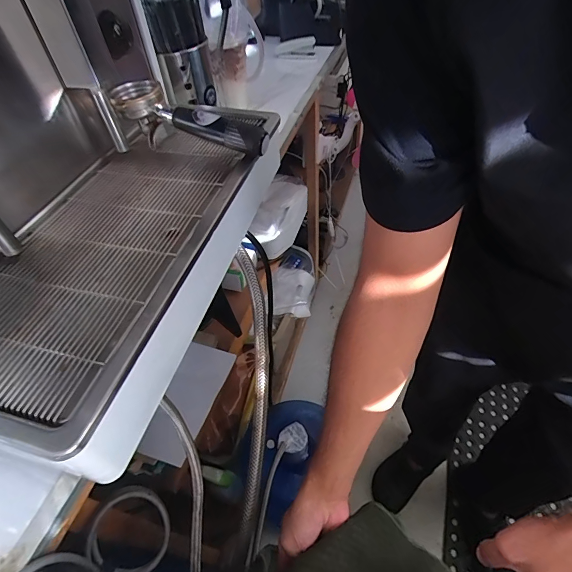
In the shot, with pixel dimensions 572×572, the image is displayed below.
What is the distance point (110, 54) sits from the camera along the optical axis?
17.89 inches

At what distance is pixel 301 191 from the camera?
1.025 m

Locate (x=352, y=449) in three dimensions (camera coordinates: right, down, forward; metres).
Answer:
(0.075, 0.182, 0.398)

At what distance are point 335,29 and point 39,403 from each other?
3.739ft

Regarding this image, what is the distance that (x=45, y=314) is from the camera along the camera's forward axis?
12.41 inches

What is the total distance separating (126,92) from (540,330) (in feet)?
2.134

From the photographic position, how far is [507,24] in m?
0.161

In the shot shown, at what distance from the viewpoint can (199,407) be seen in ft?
1.999

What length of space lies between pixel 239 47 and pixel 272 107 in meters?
0.151

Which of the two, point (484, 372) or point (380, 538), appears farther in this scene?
point (484, 372)

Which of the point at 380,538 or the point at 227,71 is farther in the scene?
the point at 227,71

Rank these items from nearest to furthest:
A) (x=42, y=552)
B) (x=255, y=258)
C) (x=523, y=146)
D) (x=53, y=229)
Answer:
(x=523, y=146), (x=42, y=552), (x=53, y=229), (x=255, y=258)

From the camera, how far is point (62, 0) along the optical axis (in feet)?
1.189

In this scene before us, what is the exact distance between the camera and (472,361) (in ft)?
2.002

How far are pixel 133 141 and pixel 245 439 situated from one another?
66.3 centimetres

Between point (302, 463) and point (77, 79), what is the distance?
0.737 m

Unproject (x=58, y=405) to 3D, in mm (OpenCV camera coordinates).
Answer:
(-167, 88, 263)

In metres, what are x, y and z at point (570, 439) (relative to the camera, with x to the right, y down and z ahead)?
(0.446, 0.240, 0.561)

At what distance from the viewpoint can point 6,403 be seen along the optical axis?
0.266m

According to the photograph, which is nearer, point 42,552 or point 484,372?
point 42,552

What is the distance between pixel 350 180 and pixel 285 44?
0.796 m

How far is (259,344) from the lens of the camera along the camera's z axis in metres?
0.492

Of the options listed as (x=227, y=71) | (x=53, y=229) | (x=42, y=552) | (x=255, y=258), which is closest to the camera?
(x=42, y=552)
